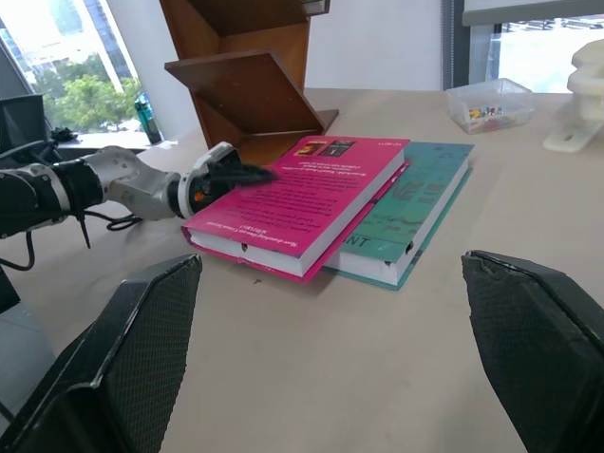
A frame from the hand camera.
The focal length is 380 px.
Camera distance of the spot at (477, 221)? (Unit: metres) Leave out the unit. 0.387
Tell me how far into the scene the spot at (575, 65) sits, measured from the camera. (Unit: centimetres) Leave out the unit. 46.5
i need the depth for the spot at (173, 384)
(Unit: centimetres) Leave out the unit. 7.9
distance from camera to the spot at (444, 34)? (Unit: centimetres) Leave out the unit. 84.0
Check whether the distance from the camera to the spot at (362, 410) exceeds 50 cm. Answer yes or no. No
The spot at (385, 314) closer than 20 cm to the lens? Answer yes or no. No
